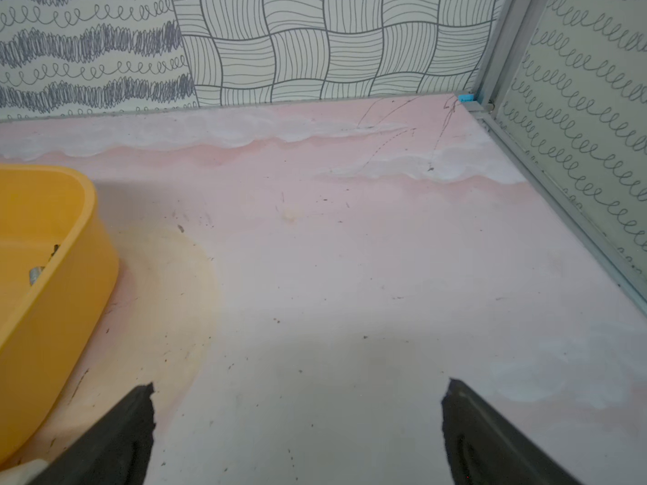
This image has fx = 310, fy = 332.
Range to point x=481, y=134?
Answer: 340 mm.
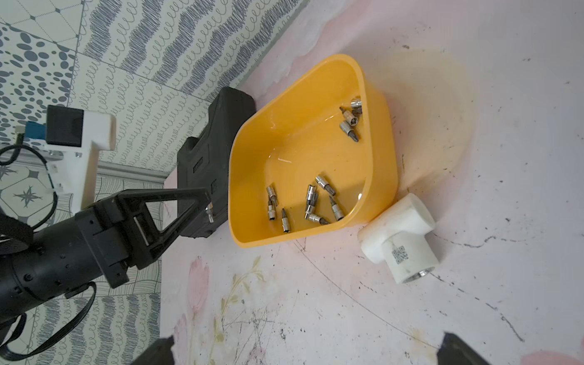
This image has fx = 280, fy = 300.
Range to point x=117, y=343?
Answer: 719 mm.
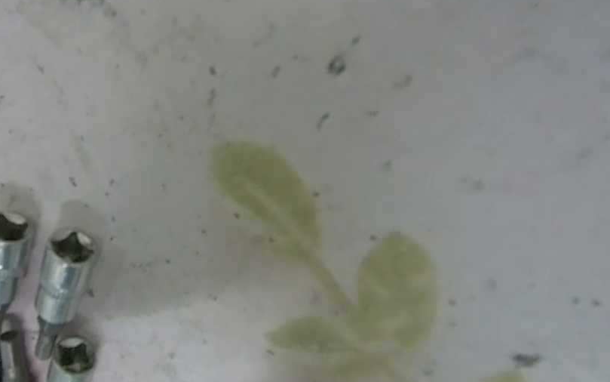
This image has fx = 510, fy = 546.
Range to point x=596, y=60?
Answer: 89 mm.
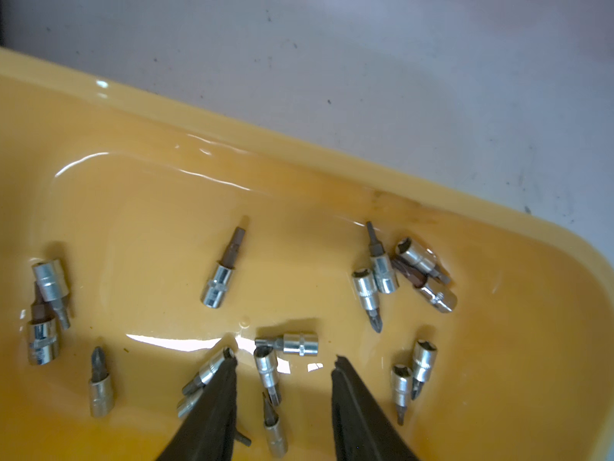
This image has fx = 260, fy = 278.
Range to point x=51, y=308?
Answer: 117 mm.
